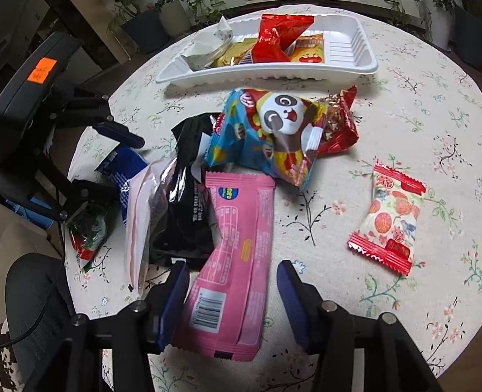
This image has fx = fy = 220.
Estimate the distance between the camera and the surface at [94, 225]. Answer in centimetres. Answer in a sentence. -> Seen from the camera, the surface at [94, 225] lies at a depth of 15.9cm.
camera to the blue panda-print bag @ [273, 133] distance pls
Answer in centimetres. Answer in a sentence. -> The depth of the blue panda-print bag @ [273, 133] is 11.3cm.
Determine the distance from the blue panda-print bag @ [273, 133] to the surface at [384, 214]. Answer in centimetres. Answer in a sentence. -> The segment joining the blue panda-print bag @ [273, 133] and the surface at [384, 214] has a length of 7.7cm.
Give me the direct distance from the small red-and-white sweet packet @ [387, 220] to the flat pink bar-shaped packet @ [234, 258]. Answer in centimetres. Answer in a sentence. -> The flat pink bar-shaped packet @ [234, 258] lies at a distance from the small red-and-white sweet packet @ [387, 220] of about 8.8cm.
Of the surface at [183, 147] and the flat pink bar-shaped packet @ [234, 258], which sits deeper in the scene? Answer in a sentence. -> Of the surface at [183, 147] and the flat pink bar-shaped packet @ [234, 258], the more remote from the camera is the surface at [183, 147].
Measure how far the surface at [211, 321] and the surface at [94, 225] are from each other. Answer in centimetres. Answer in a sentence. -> Taking depth into account, the surface at [211, 321] and the surface at [94, 225] are 14.0cm apart.
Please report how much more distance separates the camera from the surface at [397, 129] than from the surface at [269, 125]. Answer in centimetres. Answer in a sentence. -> Compared with the surface at [269, 125], the surface at [397, 129] is farther from the lens by 2.2cm.
